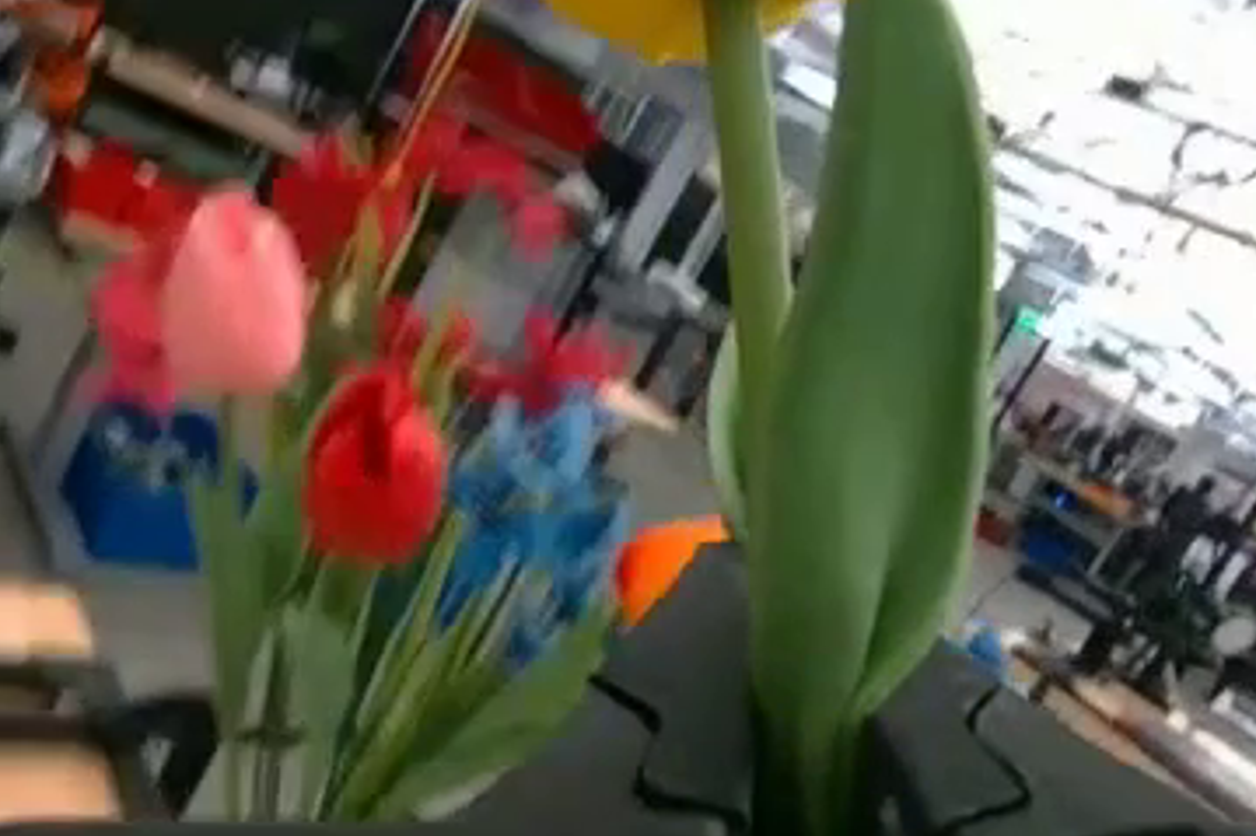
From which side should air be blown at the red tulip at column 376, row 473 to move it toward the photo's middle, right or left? Left
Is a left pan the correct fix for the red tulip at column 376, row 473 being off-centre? Yes
